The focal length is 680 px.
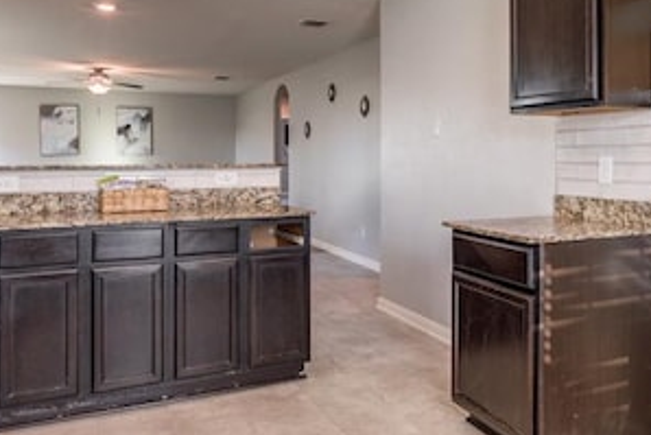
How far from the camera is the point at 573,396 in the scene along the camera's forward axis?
2.57 metres

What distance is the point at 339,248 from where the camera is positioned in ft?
27.3

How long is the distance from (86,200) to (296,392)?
5.12 feet

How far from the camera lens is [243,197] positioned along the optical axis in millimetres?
4218

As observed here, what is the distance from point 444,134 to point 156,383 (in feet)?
7.19

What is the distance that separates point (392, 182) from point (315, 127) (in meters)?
3.88

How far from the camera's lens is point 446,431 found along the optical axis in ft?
10.1

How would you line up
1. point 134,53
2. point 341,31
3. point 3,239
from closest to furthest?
point 3,239, point 341,31, point 134,53

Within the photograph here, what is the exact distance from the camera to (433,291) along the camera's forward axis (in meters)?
4.60

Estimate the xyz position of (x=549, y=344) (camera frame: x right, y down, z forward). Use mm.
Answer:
(839, 471, 2520)

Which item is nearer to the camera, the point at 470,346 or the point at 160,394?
the point at 470,346

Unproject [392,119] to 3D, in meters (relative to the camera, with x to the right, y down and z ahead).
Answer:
(0.51, -0.75, 5.13)

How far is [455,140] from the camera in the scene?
13.9ft

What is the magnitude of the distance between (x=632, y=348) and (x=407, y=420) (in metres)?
1.08

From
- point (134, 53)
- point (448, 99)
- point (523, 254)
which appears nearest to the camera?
point (523, 254)

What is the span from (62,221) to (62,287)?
0.32m

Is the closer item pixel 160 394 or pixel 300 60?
pixel 160 394

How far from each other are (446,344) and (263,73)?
628 centimetres

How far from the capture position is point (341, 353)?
4322 millimetres

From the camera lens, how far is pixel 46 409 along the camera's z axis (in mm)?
3451

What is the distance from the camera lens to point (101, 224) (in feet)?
11.3

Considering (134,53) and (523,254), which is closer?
(523,254)

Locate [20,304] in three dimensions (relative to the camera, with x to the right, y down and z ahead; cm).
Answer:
(-131, 36, 336)
